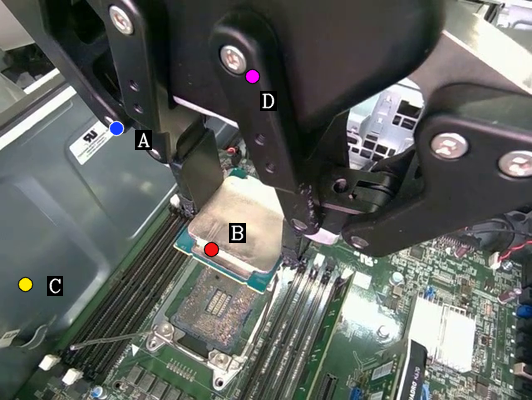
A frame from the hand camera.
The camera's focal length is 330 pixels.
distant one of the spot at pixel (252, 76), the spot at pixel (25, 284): The spot at pixel (25, 284).
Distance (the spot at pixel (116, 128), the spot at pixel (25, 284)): 0.15 m.
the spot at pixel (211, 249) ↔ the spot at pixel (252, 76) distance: 0.09 m.
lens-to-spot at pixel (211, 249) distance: 0.14 m.
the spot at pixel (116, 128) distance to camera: 0.11 m.
